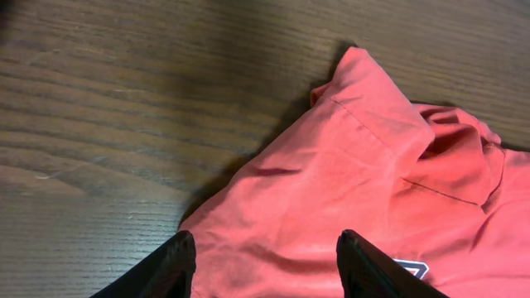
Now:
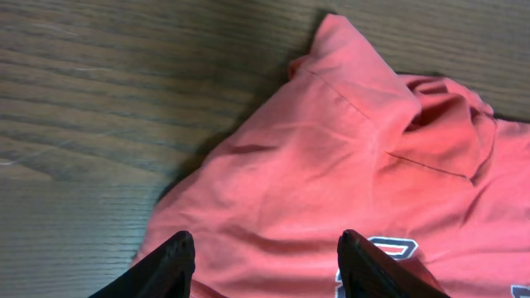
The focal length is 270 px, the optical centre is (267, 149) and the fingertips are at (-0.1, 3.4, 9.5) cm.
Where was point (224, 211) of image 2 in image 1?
[246, 230]
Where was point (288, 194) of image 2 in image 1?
[307, 216]
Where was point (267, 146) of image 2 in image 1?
[291, 169]
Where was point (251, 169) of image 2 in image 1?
[274, 191]
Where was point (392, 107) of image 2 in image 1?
[409, 135]
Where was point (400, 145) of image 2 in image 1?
[414, 171]
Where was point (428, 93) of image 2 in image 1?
[441, 122]
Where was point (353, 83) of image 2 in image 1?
[373, 112]
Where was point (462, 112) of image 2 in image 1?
[474, 142]
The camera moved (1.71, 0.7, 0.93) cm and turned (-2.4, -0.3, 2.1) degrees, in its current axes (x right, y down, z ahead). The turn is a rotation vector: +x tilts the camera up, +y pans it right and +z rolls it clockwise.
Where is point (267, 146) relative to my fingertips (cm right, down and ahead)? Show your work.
Same point in image 1: (291, 169)
Lens distortion: small
Without the rotation = (291, 169) rotated by (2.4, 0.3, -2.1) degrees = (293, 157)
Parallax in x = 293 − 267 = 26 px
Pixels from centre = 293 − 267 = 26 px
Depth = (focal length × move right − pixels from centre × move ahead) / parallax = (270 × 1.71 − 26 × 0.93) / 26 = (461.7 − 24.18) / 26 = 437.52 / 26 = 16.8 cm
Right of the camera = (x − centre x) × depth / focal length = (267 − 267) × 16.8 / 270 = 0.0 cm
Down from the camera = (y − centre y) × depth / focal length = (146 − 149) × 16.8 / 270 = -0.2 cm
From the fingertips = (right, down, depth) − fingertips = (0.0, -0.2, 16.8) − (-0.1, 3.4, 9.5) = (0.1, -3.6, 7.3) cm
Between the fingers? no
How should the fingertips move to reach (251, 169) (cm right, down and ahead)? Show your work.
Same point in image 1: (274, 191)
Lens distortion: small
Without the rotation = (274, 191) rotated by (2.4, 0.3, -2.1) degrees = (277, 179)
Parallax in x = 277 − 251 = 26 px
Pixels from centre = 277 − 267 = 10 px
Depth = (focal length × move right − pixels from centre × move ahead) / parallax = (270 × 1.71 − 10 × 0.93) / 26 = (461.7 − 9.3) / 26 = 452.4 / 26 = 17.4 cm
Right of the camera = (x − centre x) × depth / focal length = (251 − 267) × 17.4 / 270 = -1.0 cm
Down from the camera = (y − centre y) × depth / focal length = (169 − 149) × 17.4 / 270 = 1.3 cm
From the fingertips = (right, down, depth) − fingertips = (-1.0, 1.3, 17.4) − (-0.1, 3.4, 9.5) = (-0.9, -2.1, 7.9) cm
Between the fingers? no
